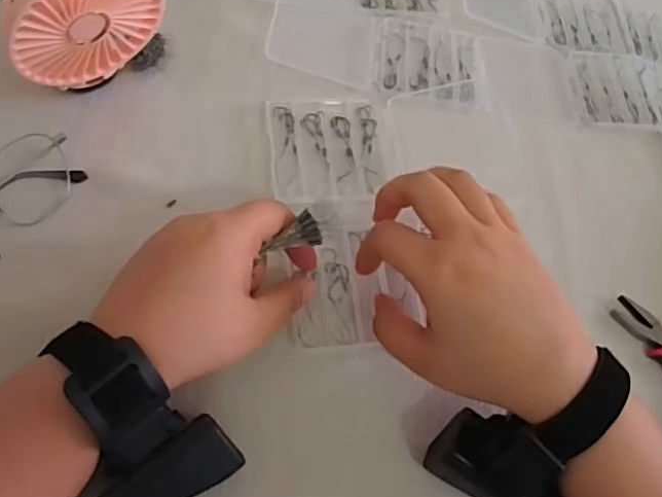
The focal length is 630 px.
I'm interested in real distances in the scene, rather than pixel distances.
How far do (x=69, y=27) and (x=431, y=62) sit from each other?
0.234 metres

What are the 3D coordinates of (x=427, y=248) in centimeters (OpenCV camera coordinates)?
(4.2, 0.0, 27.2)

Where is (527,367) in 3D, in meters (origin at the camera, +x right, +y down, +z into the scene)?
(0.082, 0.050, 0.252)

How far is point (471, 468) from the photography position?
0.269 metres

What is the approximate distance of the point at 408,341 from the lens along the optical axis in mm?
281

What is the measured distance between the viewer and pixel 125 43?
1.059 ft

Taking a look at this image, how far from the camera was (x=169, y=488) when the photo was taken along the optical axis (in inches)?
10.00

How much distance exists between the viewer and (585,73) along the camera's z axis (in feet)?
1.402

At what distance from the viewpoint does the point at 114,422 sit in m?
0.233

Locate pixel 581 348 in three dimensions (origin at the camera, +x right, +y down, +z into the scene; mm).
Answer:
(109, 45, 260)

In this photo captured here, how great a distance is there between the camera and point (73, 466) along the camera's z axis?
0.233 meters

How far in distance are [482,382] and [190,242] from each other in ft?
0.450

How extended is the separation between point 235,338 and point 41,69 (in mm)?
179

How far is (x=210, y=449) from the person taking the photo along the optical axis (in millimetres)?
262

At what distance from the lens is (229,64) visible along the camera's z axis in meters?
0.380
